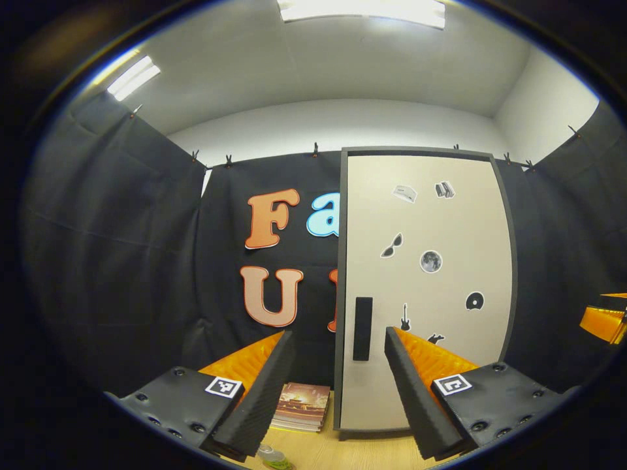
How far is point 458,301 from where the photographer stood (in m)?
0.303

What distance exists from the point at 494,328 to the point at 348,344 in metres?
0.304

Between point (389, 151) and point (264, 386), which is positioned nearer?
point (264, 386)

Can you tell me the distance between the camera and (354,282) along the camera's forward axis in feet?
1.224

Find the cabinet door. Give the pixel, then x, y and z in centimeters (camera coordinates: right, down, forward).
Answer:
(426, 286), at (20.4, 10.9, 33.0)

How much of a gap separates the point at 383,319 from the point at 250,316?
2.457 ft

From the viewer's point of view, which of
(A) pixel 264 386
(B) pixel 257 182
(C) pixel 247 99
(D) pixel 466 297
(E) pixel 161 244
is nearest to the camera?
(A) pixel 264 386

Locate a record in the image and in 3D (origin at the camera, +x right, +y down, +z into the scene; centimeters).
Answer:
(475, 301), at (30.4, 14.6, 29.1)

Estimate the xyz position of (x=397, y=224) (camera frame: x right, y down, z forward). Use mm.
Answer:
(160, -24, 375)

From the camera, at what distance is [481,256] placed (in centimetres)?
30.7

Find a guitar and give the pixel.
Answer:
(404, 319)

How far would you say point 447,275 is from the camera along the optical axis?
1.063 ft

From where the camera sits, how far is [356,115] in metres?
1.505

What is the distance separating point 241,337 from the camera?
89.4 centimetres

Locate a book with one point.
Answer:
(302, 406)

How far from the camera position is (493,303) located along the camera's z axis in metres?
0.271

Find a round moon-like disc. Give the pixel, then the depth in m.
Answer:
(431, 261), 0.339 m

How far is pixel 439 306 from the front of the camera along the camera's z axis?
31.2 centimetres

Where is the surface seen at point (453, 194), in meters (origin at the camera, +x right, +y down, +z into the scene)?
(0.287, -0.097, 0.355)

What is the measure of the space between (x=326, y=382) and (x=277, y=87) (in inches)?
103.50

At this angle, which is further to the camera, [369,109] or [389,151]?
[369,109]

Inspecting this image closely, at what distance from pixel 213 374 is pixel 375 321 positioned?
0.327m
